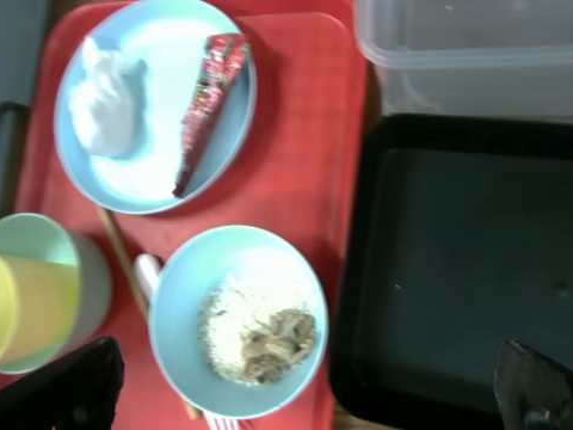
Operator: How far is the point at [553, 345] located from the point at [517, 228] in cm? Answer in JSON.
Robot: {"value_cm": 7.5}
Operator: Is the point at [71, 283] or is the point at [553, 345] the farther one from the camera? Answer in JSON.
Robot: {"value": "point at [71, 283]"}
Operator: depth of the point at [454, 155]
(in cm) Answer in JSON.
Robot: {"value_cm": 26.0}
